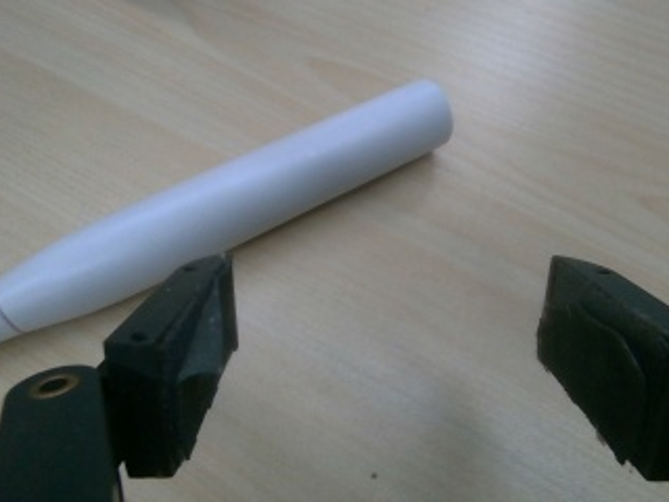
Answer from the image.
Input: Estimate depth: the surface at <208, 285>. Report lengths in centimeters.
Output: 8.1 centimeters
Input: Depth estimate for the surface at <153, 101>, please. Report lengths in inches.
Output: 7.5 inches
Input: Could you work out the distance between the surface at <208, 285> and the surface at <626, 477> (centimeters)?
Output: 13.0 centimeters
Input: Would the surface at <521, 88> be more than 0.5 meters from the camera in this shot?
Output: No
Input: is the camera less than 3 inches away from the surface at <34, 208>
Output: No
